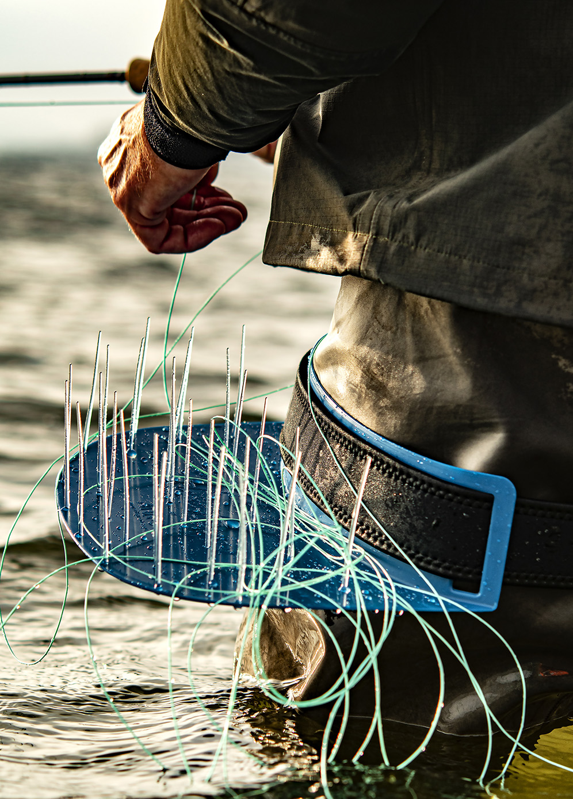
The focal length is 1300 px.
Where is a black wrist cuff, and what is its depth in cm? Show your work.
Location: (176, 141)
Endpoints: (143, 115), (210, 165)
Apparent span = sqrt((210 - 143)^2 + (165 - 115)^2) = 84 px
True span ≈ 7.5 cm
Distance from the camera = focal length * true span / apparent span = 1300 * 7.5 / 84 = 116.1 cm
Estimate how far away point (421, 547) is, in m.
1.11
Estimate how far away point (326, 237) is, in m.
1.12
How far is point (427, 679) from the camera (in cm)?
116.0
